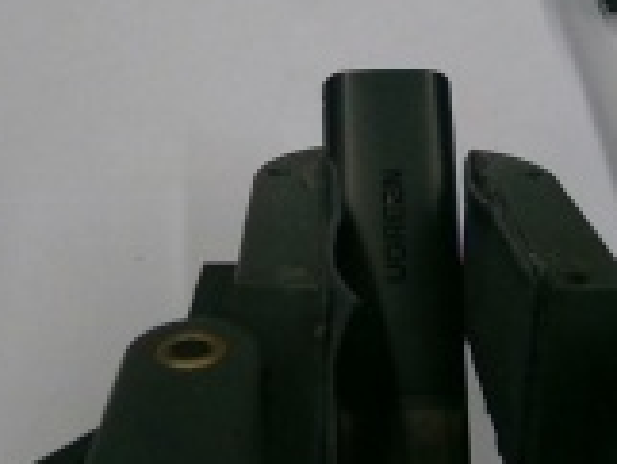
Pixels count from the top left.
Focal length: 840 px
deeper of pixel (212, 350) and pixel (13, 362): pixel (13, 362)
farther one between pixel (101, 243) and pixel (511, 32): pixel (511, 32)
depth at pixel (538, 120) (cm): 17.7
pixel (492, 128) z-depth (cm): 17.5
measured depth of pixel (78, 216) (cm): 16.1
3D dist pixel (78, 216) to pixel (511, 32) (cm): 10.5
